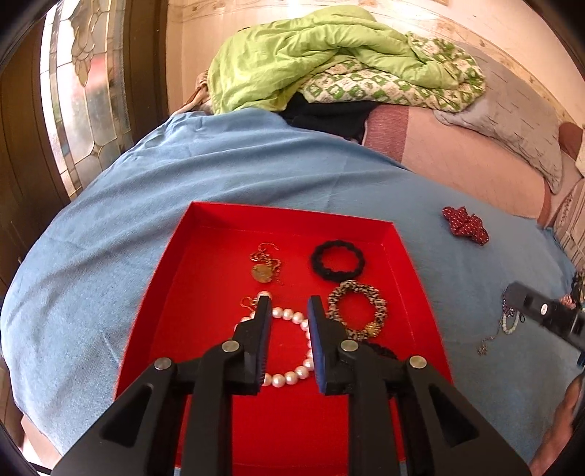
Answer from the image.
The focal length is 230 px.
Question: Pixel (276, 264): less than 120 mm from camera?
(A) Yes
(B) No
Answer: B

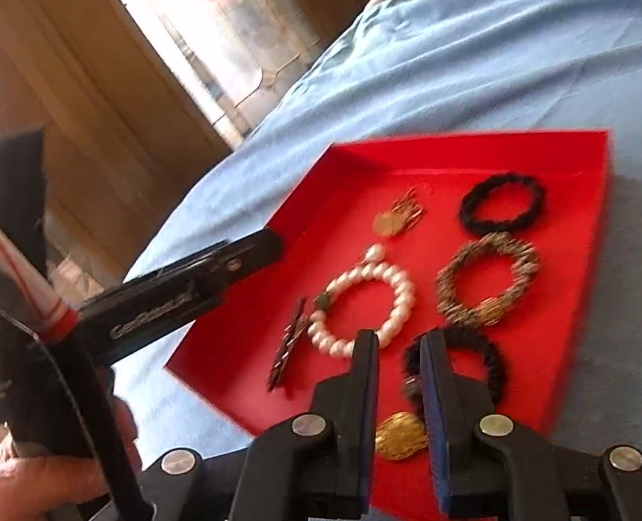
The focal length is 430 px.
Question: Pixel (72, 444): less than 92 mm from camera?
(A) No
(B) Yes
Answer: A

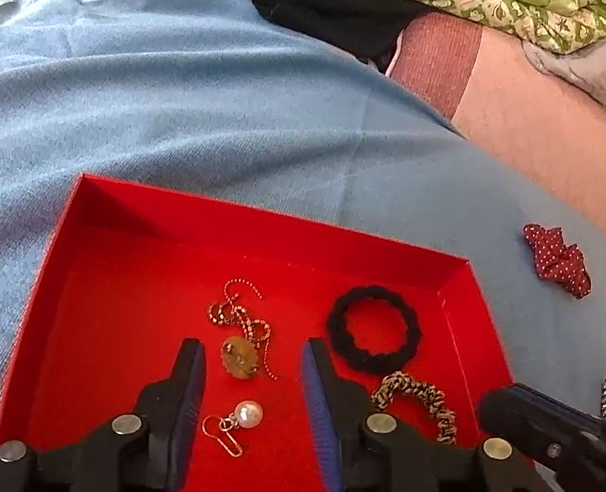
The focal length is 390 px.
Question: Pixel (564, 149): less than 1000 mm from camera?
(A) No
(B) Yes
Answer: B

